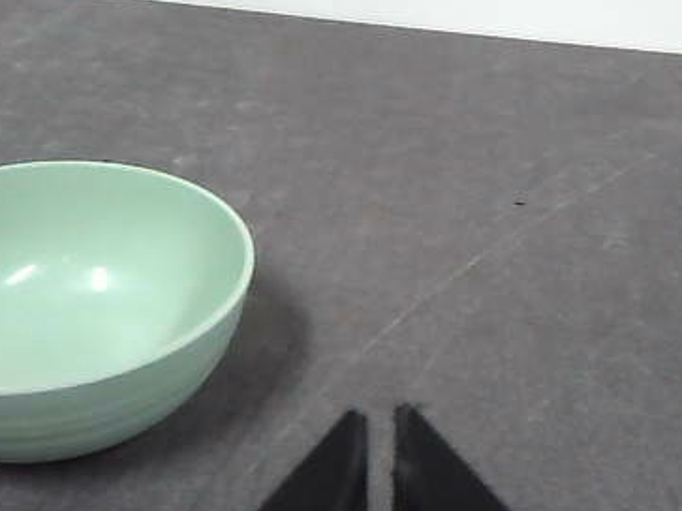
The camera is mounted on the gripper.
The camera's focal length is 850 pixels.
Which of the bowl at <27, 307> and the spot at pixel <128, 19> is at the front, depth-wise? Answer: The bowl at <27, 307>
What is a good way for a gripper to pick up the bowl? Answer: Pinch its rim gently, keeping it level.
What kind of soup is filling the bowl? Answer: None, the bowl looks empty.
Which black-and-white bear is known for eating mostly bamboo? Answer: The giant panda.
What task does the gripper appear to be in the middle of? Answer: It seems to be getting ready to pick up or move a bowl.
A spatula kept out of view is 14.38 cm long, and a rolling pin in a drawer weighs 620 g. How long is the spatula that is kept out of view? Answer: The spatula is 14.38 cm long.
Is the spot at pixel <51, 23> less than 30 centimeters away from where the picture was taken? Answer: No
